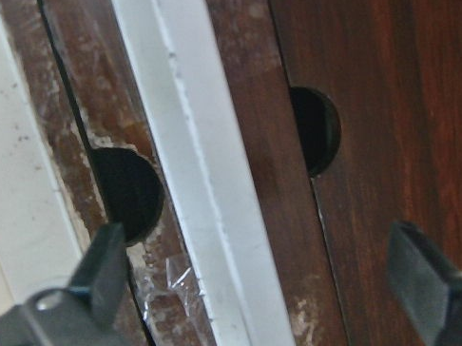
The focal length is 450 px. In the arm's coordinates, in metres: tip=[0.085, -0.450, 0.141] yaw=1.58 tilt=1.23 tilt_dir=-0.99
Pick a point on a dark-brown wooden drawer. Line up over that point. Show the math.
Dark-brown wooden drawer: at (368, 32)
Spot straight below the gripper: (254, 224)
Offset right in the image ≈ -0.045 m (measured in the arm's xy plane; from this camera angle, the point appears right of the landing spot)
Offset up in the image ≈ 0.036 m
Image right, in the arm's axes = (cos(yaw), sin(yaw)) = (cos(1.58), sin(1.58)) = (-0.009, 1.000)
Image up, in the arm's axes = (-sin(yaw), cos(yaw)) = (-1.000, -0.009)
Move = offset right × image right + offset up × image up = -0.045 × (-0.009, 1.000) + 0.036 × (-1.000, -0.009) = (-0.036, -0.045) m
New position = tip + move = (0.085, -0.450) + (-0.036, -0.045) = (0.049, -0.495) m
Distance to move = √((-0.036)² + (-0.045)²) = 0.058 m
Lined up before the move (within 0.02 m)? 0.058 ≥ 0.02, so no
